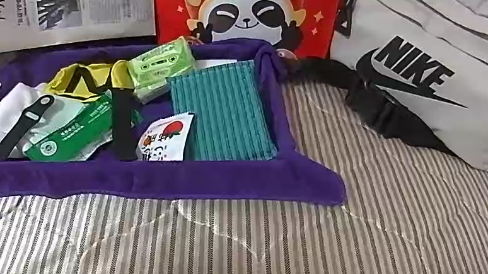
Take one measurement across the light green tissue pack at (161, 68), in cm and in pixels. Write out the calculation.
Actual size: about 7.2 cm
Opposite edges: (133, 83), (192, 54)
Size in pixels = sqrt((192 - 133)^2 + (83 - 54)^2) = 66 px
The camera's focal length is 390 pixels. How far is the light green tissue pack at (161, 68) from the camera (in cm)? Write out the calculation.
Distance = focal length * actual size / size in pixels = 390 * 7.2 / 66 = 42.5 cm
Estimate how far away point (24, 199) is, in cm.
35.4
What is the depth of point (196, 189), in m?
0.347
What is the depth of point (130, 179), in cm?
34.2
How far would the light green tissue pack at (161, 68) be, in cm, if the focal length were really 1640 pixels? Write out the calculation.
Distance = focal length * actual size / size in pixels = 1640 * 7.2 / 66 = 178.9 cm
